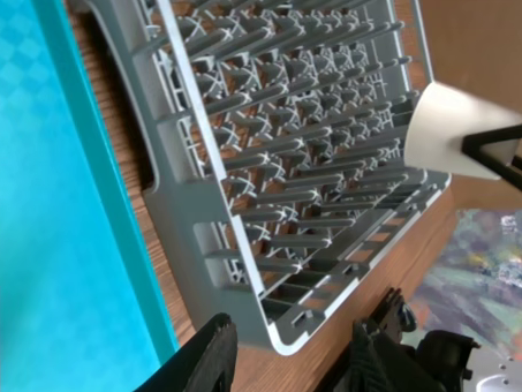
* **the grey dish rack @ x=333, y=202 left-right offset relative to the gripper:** 5 centimetres to the right
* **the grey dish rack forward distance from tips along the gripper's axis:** 39 centimetres
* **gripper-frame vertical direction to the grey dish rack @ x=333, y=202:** down
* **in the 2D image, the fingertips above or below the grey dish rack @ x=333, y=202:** below
